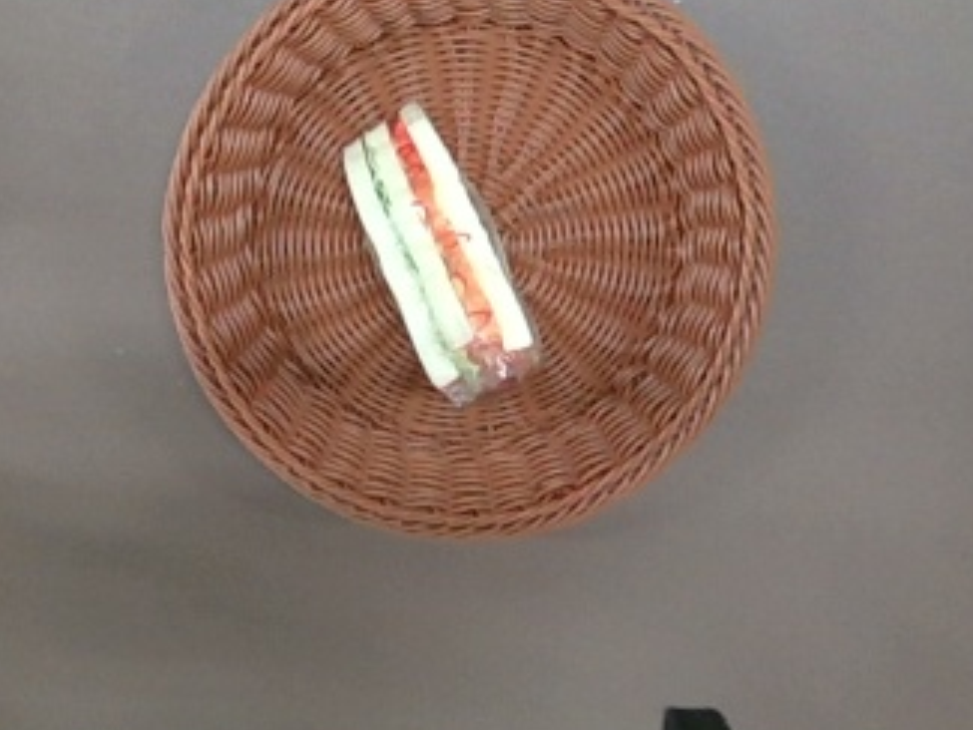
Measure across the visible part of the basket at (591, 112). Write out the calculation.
True span ≈ 29.1 cm
Opposite edges: (166, 236), (773, 236)
Span in pixels = 773 - 166 = 607 px
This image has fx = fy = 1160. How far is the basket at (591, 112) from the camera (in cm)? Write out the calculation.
Depth = focal length · true span / span in pixels = 1160 · 29.1 / 607 = 55.6 cm
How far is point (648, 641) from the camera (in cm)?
66.0
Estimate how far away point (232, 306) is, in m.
0.59
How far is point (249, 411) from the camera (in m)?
0.58
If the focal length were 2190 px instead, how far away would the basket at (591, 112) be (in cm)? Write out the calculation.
Depth = focal length · true span / span in pixels = 2190 · 29.1 / 607 = 105.0 cm
